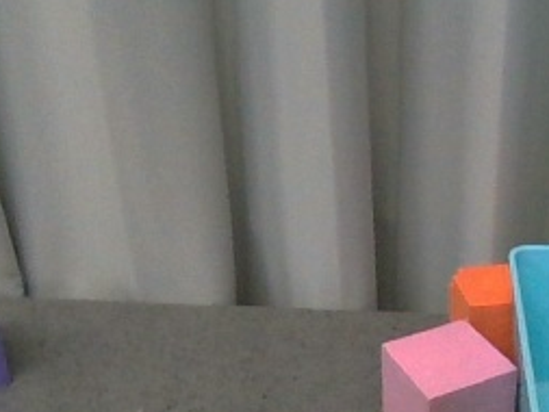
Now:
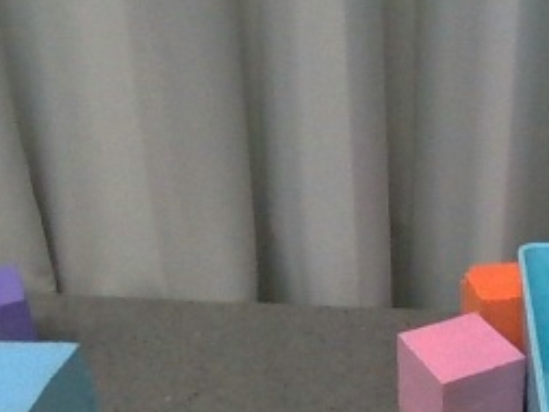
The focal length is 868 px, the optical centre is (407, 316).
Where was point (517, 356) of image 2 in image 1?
[508, 368]
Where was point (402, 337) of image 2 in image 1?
[387, 347]
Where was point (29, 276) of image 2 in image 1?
out of view
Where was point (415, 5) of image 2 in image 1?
out of view
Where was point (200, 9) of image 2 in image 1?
out of view
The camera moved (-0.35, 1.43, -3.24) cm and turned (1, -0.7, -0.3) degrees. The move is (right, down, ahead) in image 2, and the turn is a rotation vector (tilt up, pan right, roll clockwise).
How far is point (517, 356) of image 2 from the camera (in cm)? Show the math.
Match in image 1: (508, 368)
Lens distortion: small
With the camera's turn undone = (508, 368) rotated by (-1, 0.7, 0.3) degrees = (519, 384)
Parallax in y = 384 - 356 = 28 px
Pixels from centre = 384 - 316 = 68 px
Depth = (focal length * move down - pixels from centre * move ahead) / parallax = (868 * 1.43 - 68 * (-3.24)) / 28 = (1241.24 - (-220.32)) / 28 = 1461.56 / 28 = 52.2 cm
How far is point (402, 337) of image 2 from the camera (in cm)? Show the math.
Match in image 1: (387, 347)
Lens distortion: small
With the camera's turn undone = (387, 347) rotated by (-1, 0.7, 0.3) degrees = (397, 362)
Parallax in y = 362 - 337 = 25 px
Pixels from centre = 362 - 316 = 46 px
Depth = (focal length * move down - pixels from centre * move ahead) / parallax = (868 * 1.43 - 46 * (-3.24)) / 25 = (1241.24 - (-149.04)) / 25 = 1390.28 / 25 = 55.6 cm
